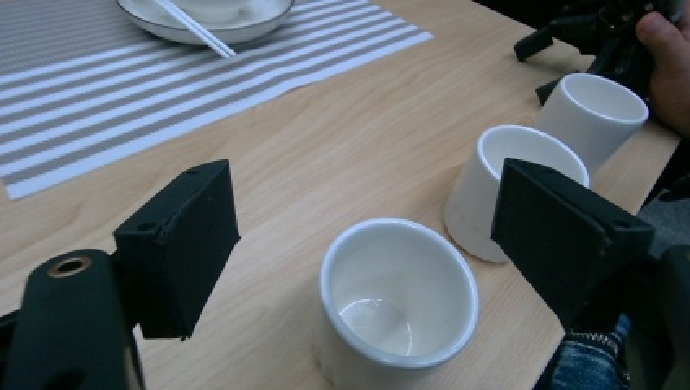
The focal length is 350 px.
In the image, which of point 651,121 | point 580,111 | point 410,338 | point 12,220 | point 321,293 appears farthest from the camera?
point 651,121

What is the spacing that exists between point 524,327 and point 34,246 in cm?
29.0

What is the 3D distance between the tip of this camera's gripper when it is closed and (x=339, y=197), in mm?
147

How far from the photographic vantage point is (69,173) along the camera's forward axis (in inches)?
9.46

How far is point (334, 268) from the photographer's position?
14.9 cm

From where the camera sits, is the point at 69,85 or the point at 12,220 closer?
the point at 12,220

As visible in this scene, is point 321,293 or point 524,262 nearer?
point 524,262

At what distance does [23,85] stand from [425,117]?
346mm

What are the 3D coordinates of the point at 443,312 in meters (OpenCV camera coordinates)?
(0.046, 0.055, 0.166)

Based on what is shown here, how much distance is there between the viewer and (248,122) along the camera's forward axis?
0.969ft

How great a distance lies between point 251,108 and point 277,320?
0.19 m

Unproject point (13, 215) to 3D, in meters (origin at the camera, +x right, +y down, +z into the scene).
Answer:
(-0.203, 0.012, 0.214)

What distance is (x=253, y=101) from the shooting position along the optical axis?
12.37 inches

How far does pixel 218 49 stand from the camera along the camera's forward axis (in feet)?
0.99

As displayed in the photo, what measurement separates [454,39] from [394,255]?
1.242 feet

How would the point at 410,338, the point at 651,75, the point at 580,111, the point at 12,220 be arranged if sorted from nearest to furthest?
the point at 410,338 → the point at 12,220 → the point at 580,111 → the point at 651,75

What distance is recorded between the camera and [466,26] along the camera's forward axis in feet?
1.58

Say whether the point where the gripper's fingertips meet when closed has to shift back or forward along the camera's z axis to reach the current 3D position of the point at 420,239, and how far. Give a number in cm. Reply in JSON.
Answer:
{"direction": "forward", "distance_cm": 5.0}

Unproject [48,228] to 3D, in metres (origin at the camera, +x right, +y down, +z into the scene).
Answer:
(-0.180, 0.020, 0.212)

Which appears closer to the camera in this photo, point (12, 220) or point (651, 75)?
point (12, 220)

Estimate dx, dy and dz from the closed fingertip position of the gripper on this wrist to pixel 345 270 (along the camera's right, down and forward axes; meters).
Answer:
(-0.004, 0.040, 0.060)

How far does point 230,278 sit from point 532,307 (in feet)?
0.60

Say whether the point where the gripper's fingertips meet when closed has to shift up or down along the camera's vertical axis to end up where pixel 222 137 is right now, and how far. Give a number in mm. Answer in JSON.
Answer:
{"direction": "up", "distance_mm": 42}

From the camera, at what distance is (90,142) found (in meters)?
0.26

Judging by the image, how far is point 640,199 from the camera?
29.6 cm

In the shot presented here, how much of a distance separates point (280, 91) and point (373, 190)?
0.14 metres

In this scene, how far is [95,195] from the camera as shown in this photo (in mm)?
231
